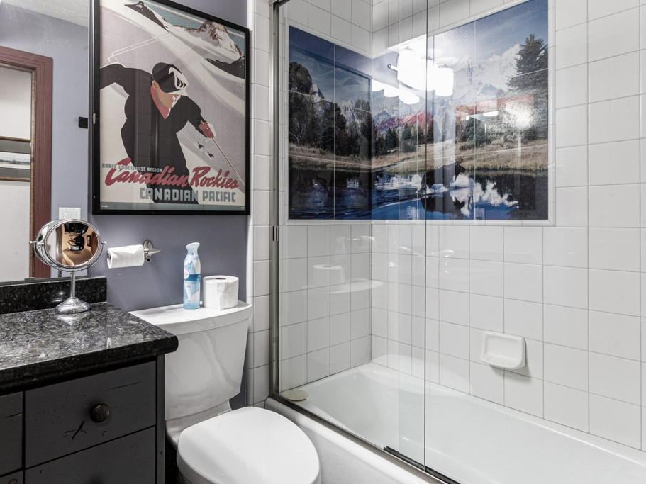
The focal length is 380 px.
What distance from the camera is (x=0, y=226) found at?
3.70 feet

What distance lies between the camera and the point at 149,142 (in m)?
1.40

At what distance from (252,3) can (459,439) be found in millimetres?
2057

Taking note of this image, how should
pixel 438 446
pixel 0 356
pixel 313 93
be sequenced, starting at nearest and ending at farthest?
1. pixel 0 356
2. pixel 438 446
3. pixel 313 93

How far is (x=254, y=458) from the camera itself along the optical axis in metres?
1.16

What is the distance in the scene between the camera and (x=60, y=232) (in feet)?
3.91

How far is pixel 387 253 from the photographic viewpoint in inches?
65.9

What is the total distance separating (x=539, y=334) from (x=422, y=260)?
1.93ft

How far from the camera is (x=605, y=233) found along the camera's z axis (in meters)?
1.44

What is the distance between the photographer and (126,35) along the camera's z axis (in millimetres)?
1334

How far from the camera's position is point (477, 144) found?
68.9 inches

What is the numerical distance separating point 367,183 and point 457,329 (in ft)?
2.68

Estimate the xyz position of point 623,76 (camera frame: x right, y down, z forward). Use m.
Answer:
(1.07, -0.59, 1.38)

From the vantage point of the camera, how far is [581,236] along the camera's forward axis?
1496 millimetres

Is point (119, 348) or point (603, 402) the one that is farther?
point (603, 402)

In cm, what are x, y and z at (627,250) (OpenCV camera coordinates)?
(110, 3, 139)

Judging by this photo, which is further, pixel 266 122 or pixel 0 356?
pixel 266 122

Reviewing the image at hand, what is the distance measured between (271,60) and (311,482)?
1662 mm

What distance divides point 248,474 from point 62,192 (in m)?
1.04

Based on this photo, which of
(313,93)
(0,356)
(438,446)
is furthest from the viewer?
(313,93)

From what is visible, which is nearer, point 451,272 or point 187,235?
point 187,235

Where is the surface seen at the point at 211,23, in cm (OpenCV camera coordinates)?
(-45, -89, 155)

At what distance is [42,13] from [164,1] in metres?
0.41
